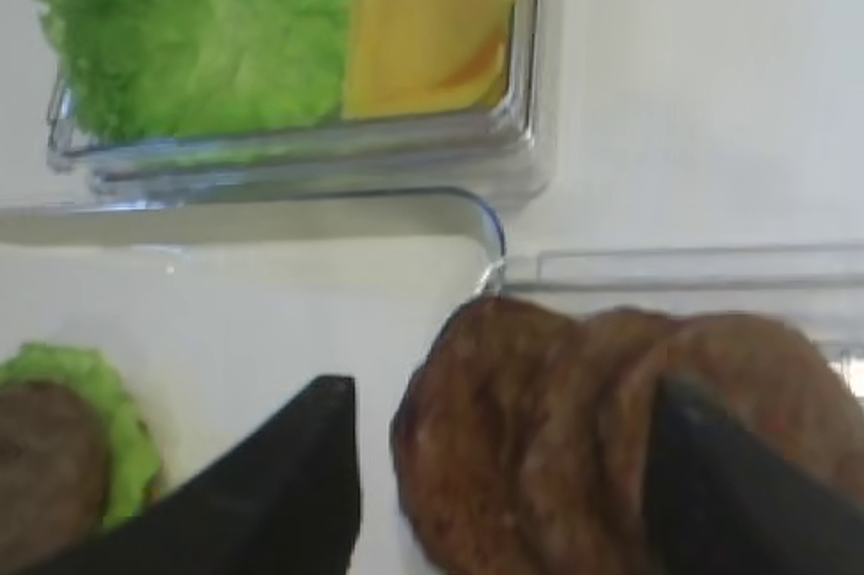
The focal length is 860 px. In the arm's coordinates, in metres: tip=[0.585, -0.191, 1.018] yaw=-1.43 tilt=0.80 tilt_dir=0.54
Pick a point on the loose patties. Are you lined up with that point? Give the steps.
Loose patties: pixel (627, 449)
Going straight down, the gripper lands at: (709, 517)
Offset right in the image ≈ -0.013 m
Offset up in the image ≈ 0.016 m
Image right, in the arm's axes = (cos(yaw), sin(yaw)) = (cos(-1.43), sin(-1.43)) = (0.140, -0.990)
Image up, in the arm's axes = (-sin(yaw), cos(yaw)) = (0.990, 0.140)
Move = offset right × image right + offset up × image up = -0.013 × (0.140, -0.990) + 0.016 × (0.990, 0.140) = (0.014, 0.015) m
Goal = tip + move = (0.585, -0.191) + (0.014, 0.015) = (0.599, -0.176) m
Distance to move = √(0.014² + 0.015²) = 0.021 m
Lined up (within 0.02 m)? 0.021 ≥ 0.02, so no
